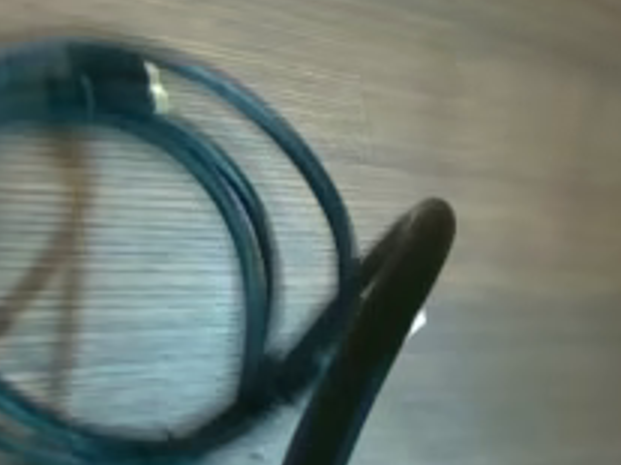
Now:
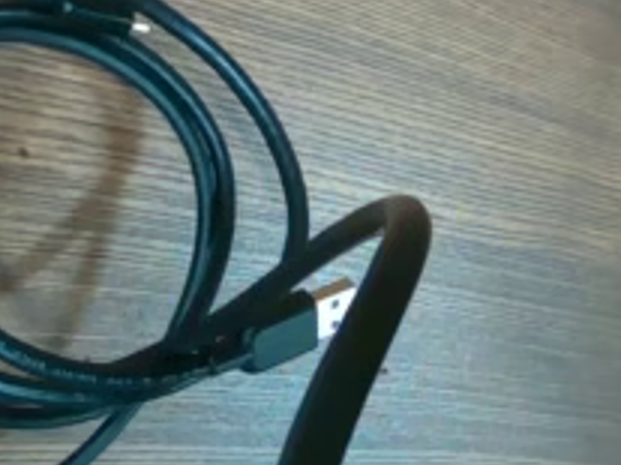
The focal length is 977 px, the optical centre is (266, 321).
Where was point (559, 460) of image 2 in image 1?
out of view
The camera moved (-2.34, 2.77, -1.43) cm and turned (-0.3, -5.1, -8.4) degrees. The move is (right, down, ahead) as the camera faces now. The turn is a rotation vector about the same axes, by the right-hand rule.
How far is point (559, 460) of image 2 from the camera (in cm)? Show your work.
Same point in image 1: out of view, so can't triangulate
Estimated depth ≈ 42.5 cm
